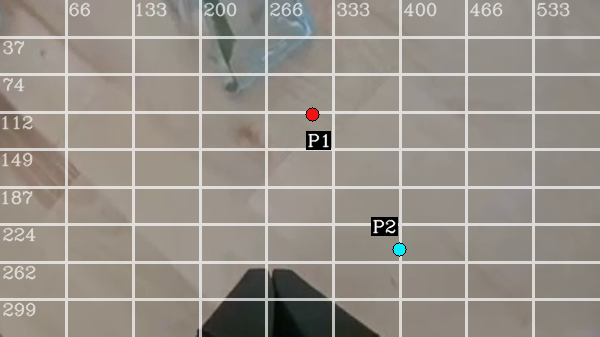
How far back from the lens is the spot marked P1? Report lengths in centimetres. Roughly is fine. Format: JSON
{"answer_cm": 25}
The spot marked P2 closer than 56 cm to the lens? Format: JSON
{"answer": true}
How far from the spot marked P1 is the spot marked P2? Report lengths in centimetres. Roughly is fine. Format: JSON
{"answer_cm": 8}
